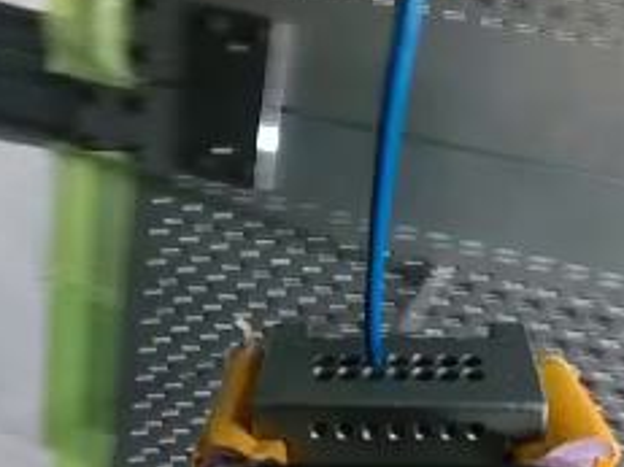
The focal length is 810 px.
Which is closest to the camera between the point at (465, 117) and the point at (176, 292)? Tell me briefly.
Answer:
Should be the point at (465, 117).
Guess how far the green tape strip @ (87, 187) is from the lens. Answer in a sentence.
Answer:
I'd estimate 52.7 cm.
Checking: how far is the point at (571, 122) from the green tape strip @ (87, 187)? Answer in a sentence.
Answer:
It comes to 29.7 cm.
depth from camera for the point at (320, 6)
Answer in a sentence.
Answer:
Its depth is about 46.1 cm.
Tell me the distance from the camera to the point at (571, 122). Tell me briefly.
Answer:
Maybe 43.4 cm.
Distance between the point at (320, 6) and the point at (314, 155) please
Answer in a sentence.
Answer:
It comes to 8.3 cm.
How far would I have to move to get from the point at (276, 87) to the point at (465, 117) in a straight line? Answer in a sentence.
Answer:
It's about 11.1 cm.
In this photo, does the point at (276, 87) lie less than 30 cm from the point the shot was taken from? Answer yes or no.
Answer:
No.
